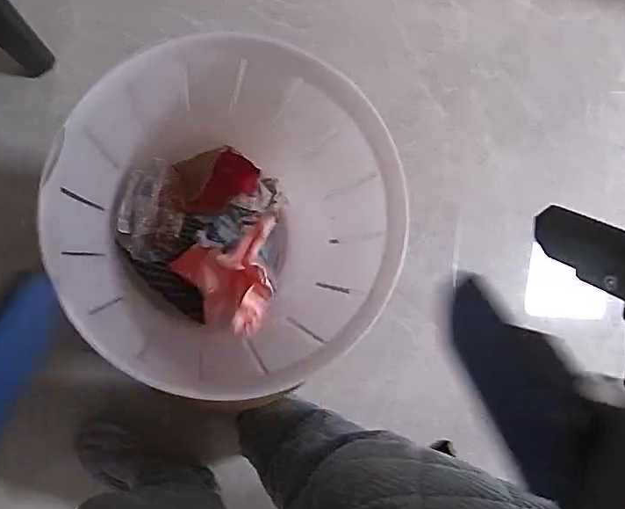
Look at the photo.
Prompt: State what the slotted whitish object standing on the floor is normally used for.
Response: It is normally used for holding rubbish.

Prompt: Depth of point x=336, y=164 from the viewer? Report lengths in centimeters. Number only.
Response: 45.6

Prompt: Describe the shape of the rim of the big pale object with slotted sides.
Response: Round, like a circle

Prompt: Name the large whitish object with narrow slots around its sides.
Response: It is a trash bin.

